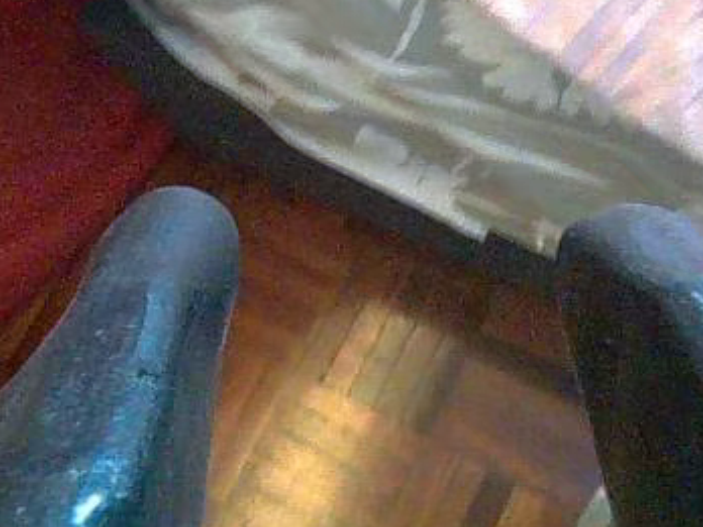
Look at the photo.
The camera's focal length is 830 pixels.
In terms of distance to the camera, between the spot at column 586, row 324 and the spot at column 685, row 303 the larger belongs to the spot at column 586, row 324.
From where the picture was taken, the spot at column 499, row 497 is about 64.0 cm away.
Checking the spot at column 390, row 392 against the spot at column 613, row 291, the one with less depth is the spot at column 613, row 291.
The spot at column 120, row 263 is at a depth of 8.1 cm.
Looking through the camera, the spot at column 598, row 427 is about 9.7 cm away.
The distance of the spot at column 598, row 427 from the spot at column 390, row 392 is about 59.0 cm.
